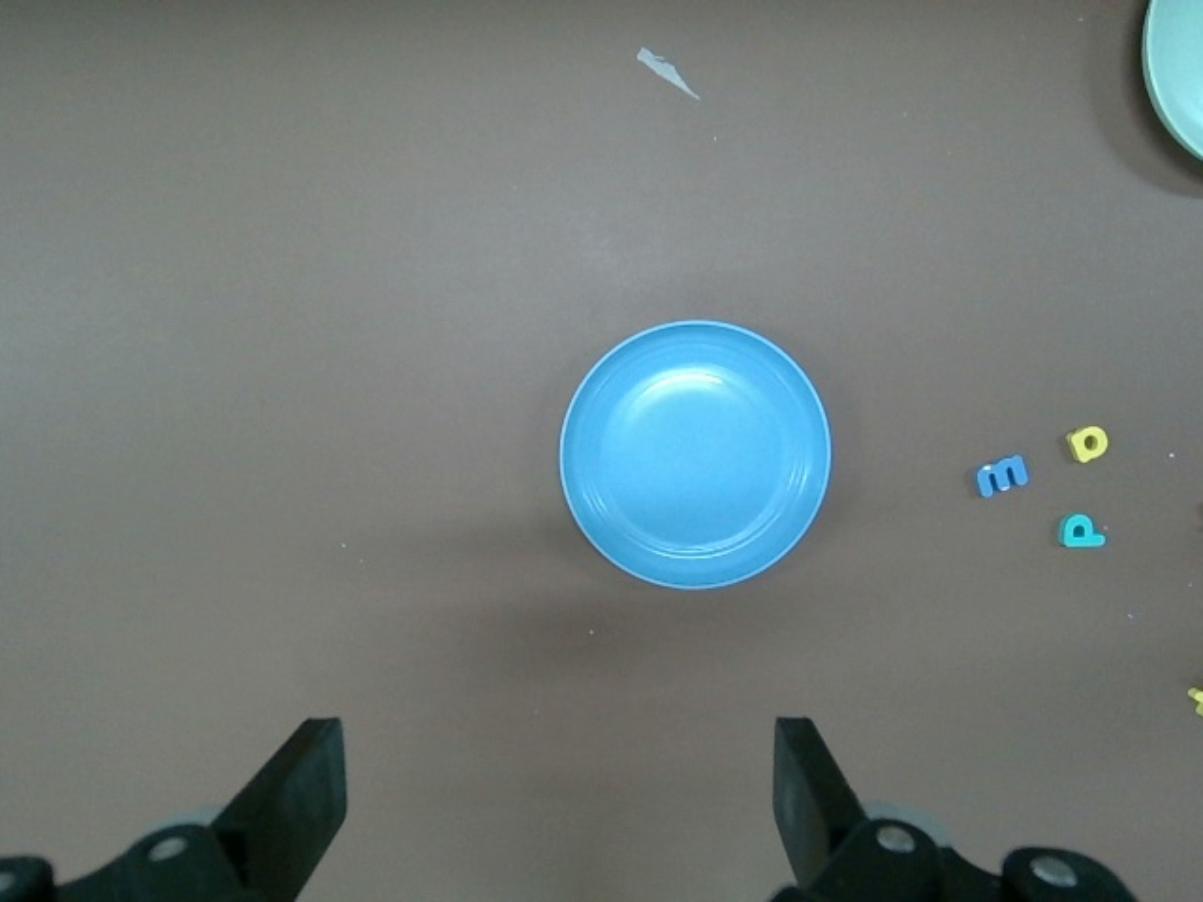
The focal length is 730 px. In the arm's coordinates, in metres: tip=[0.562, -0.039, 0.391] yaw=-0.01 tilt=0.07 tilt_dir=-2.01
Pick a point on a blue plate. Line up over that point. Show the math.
Blue plate: pixel (696, 440)
Where the gripper would land: (609, 462)
Gap right in the picture ≈ 0.065 m
Gap up in the picture ≈ 0.016 m
Picture right, in the arm's axes = (cos(yaw), sin(yaw)) = (cos(-0.01), sin(-0.01)) = (1.000, -0.010)
Picture up, in the arm's axes = (-sin(yaw), cos(yaw)) = (0.010, 1.000)
Move = gap right × picture right + gap up × picture up = 0.065 × (1.000, -0.010) + 0.016 × (0.010, 1.000) = (0.065, 0.015) m
Target = tip + move = (0.562, -0.039) + (0.065, 0.015) = (0.627, -0.024) m
Distance to move = √(0.065² + 0.015²) = 0.067 m
Lined up before moving (within 0.02 m)? 0.067 ≥ 0.02, so no
